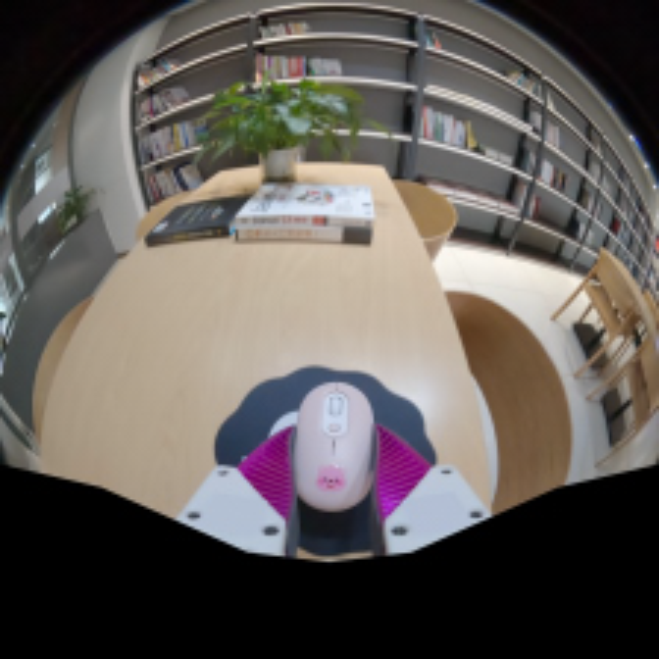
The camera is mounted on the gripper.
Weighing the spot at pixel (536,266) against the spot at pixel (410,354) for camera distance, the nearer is the spot at pixel (410,354).
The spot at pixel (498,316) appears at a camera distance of four hundred millimetres.
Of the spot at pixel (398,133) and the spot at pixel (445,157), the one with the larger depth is the spot at pixel (445,157).
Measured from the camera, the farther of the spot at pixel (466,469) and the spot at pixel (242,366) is the spot at pixel (242,366).
